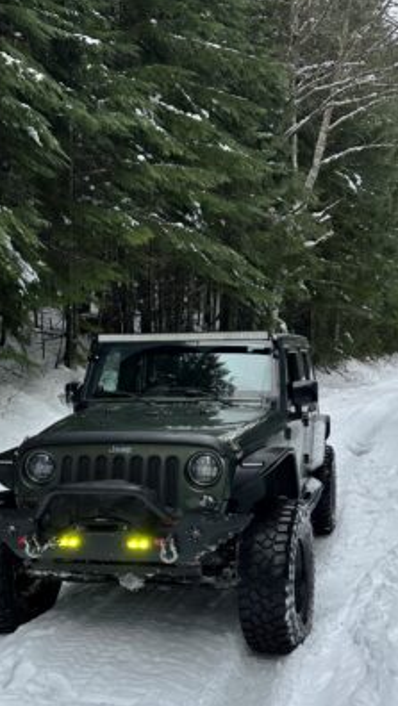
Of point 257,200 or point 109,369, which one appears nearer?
point 109,369

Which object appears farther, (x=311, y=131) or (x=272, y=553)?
(x=311, y=131)

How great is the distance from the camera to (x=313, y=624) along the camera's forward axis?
4564 millimetres

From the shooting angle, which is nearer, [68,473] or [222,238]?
[68,473]

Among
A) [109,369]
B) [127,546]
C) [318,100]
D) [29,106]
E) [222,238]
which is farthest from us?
[318,100]

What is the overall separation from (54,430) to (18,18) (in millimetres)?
5732

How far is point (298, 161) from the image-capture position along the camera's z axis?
79.0 feet

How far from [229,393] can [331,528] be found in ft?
7.46

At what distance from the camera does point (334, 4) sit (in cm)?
1926

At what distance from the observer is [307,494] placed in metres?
5.48

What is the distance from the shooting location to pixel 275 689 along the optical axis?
370 cm

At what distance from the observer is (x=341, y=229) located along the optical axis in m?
25.2

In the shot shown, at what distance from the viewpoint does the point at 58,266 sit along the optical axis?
1006 cm

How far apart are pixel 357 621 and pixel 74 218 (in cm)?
734

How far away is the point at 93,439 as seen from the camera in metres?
4.20

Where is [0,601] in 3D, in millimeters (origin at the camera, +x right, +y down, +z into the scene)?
(-1149, 1446, 4294)

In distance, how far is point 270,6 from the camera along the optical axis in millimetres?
19788

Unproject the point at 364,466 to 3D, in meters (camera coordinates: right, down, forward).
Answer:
(2.33, 1.59, 10.35)

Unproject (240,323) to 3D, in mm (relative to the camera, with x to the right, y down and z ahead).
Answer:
(1220, -861, 22150)

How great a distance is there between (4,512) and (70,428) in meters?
0.64

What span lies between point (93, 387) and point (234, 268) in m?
7.49

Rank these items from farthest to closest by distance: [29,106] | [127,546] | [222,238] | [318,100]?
[318,100] > [222,238] > [29,106] > [127,546]

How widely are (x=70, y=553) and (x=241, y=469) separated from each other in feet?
3.41
